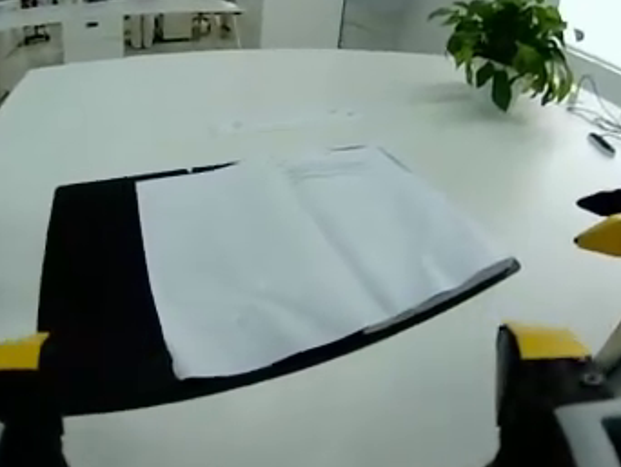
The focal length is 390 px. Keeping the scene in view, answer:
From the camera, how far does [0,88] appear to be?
86.58 inches

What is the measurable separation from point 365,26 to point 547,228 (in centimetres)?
354.5

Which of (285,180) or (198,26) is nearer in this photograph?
(285,180)

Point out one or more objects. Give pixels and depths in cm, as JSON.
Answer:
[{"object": "folder", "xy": [98, 308], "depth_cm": 29.7}, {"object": "potted plant", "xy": [509, 37], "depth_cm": 74.5}]

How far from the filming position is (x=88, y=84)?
0.732 meters

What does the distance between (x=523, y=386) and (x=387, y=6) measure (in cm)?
357.3

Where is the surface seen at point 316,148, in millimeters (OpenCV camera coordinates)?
(11, -133, 586)

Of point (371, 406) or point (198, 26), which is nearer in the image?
point (371, 406)

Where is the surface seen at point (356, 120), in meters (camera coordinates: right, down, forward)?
(0.090, -0.211, 0.699)

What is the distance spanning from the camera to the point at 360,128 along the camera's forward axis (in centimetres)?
67.5

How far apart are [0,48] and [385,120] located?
325.0 cm

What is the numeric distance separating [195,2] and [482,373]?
9.388 ft

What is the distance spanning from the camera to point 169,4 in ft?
7.218

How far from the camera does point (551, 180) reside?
1.958 ft

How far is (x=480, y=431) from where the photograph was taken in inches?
9.83

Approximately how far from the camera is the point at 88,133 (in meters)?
0.545

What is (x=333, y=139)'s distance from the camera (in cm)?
62.2

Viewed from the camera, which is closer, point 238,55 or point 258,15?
point 238,55
